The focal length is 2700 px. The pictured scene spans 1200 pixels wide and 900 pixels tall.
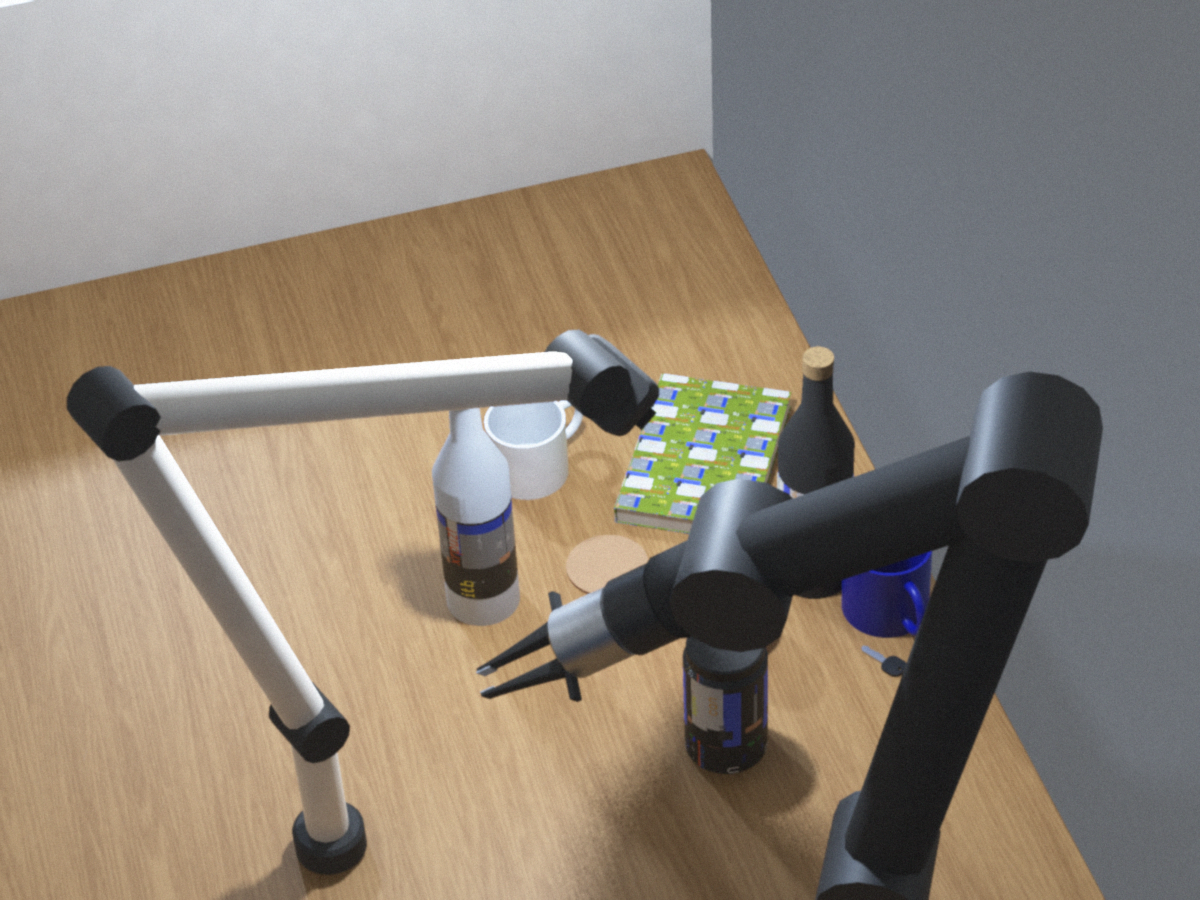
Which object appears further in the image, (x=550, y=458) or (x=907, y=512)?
(x=550, y=458)

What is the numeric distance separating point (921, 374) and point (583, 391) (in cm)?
186.8

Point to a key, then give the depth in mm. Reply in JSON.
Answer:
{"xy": [887, 663], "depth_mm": 2708}

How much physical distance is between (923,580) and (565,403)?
1.484ft

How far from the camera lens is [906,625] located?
271.5cm

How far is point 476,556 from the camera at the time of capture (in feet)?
8.857

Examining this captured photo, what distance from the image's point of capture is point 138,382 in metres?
3.060

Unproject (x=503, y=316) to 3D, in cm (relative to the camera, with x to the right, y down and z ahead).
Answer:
(-11.1, -15.4, 311.6)

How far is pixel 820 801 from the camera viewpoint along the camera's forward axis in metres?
2.590

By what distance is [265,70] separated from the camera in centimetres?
306.6

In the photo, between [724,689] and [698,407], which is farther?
[698,407]

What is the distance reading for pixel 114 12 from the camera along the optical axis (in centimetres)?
295.8

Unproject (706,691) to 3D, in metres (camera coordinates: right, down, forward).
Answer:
(0.100, 0.226, 2.534)

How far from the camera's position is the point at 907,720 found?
7.176 feet

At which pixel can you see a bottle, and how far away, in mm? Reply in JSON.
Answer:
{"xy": [475, 524], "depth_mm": 2668}

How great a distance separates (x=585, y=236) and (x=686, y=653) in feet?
2.670

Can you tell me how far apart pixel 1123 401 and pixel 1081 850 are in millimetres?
824

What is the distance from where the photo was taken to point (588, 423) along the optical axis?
2982mm

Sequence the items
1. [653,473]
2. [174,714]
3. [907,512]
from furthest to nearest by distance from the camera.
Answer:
[653,473]
[174,714]
[907,512]
